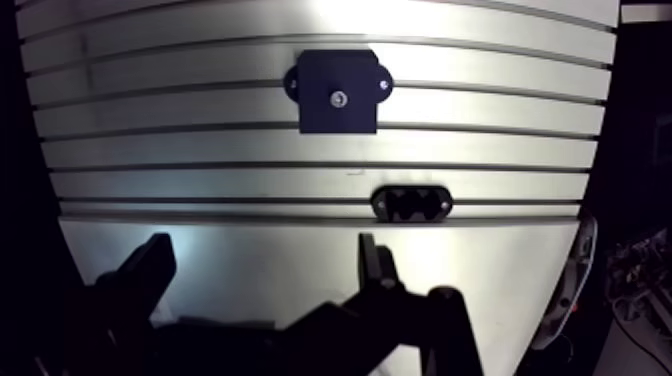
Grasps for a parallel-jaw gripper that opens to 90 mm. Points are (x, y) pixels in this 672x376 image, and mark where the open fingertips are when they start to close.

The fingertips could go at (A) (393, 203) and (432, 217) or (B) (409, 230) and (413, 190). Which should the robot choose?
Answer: B

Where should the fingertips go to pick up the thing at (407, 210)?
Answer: [[416, 196], [418, 225]]

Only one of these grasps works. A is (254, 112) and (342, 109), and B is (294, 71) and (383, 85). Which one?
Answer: B

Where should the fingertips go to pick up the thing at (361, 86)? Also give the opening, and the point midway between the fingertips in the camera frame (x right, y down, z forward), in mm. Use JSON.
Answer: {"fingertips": [[292, 90], [383, 90]], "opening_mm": 90, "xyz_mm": [6, -106, 366]}

